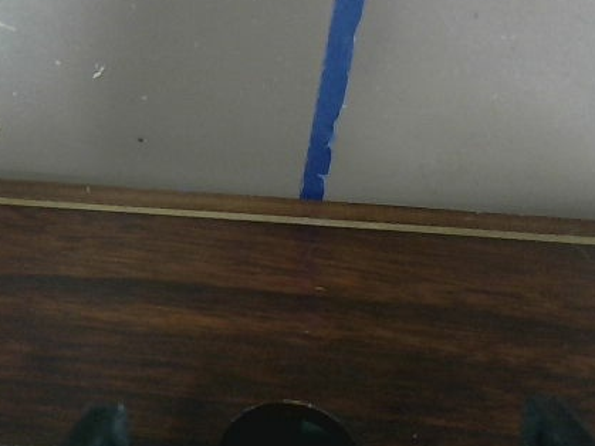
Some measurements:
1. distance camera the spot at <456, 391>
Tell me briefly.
That's 20.8 cm.
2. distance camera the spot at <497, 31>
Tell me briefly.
That's 22.8 cm.
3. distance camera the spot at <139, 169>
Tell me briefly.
That's 26.1 cm.
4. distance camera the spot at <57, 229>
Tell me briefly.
That's 24.4 cm.
